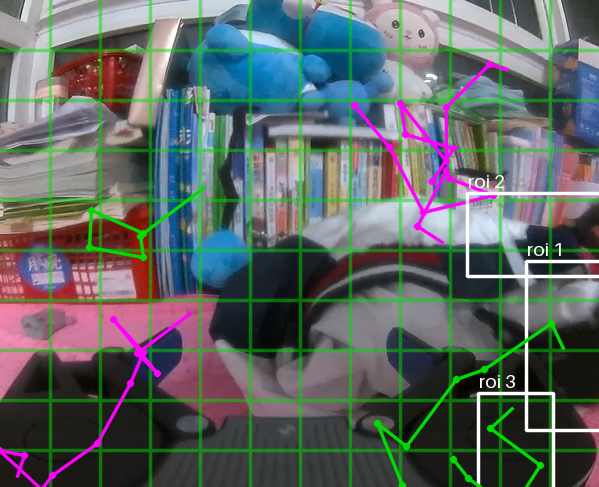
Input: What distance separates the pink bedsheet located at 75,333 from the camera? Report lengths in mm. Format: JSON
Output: {"value_mm": 300}
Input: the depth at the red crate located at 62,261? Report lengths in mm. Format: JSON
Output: {"value_mm": 352}
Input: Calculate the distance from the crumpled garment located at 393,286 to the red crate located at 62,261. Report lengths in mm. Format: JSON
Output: {"value_mm": 423}
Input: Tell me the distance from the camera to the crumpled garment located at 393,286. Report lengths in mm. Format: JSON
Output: {"value_mm": 186}
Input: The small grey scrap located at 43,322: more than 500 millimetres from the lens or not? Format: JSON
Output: {"value": false}
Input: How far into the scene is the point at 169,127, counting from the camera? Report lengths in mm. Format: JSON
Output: {"value_mm": 360}
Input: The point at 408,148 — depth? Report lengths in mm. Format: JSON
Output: {"value_mm": 504}
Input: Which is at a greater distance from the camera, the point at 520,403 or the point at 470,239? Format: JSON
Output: {"value": "point at 470,239"}
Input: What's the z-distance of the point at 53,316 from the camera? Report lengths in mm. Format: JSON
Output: {"value_mm": 312}
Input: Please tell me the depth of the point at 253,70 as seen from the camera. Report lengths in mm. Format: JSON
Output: {"value_mm": 374}
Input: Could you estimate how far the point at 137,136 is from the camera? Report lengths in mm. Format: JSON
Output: {"value_mm": 346}
